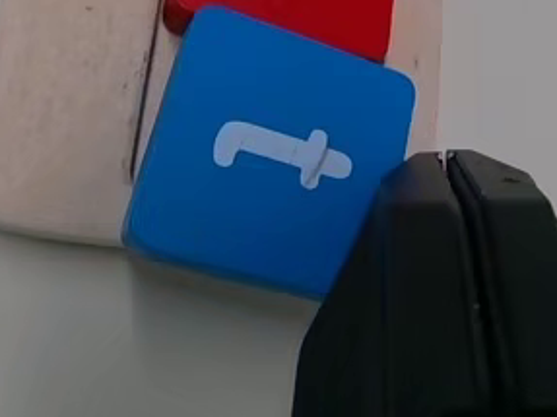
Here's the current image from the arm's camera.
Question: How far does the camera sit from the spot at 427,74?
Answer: 13.6 centimetres

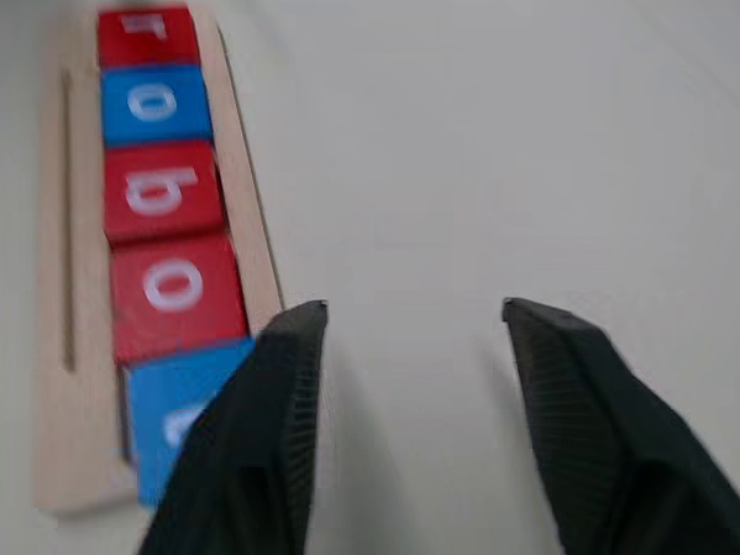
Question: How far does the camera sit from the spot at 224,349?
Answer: 11.1 centimetres

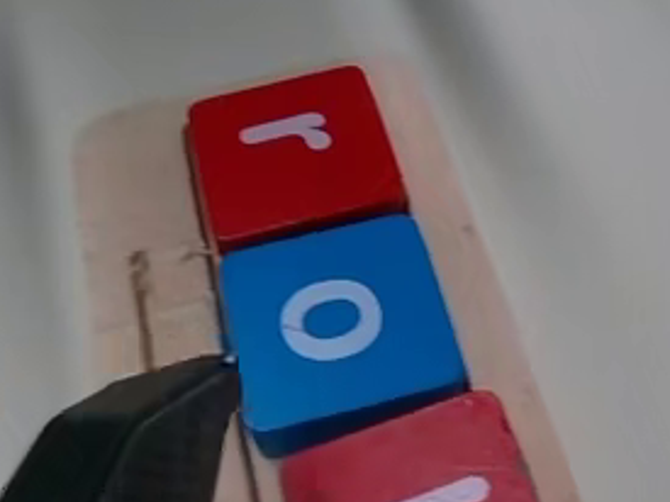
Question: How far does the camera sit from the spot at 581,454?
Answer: 12.7 centimetres

